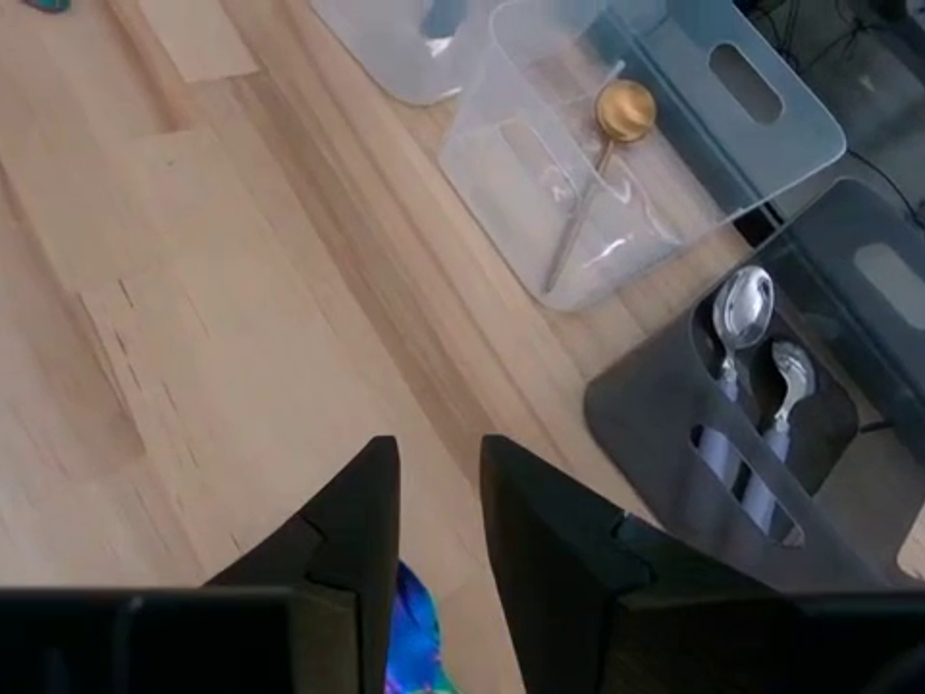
**Is the gold spoon at (625, 110) at a distance of less than 200mm from the tips of the gripper fingers? (yes/no)**
No

**sideways and vertical correction to aim the gripper at the blue-purple utensil at (417, 602) (mm)? Roughly is fine.**
Left 1mm and down 105mm

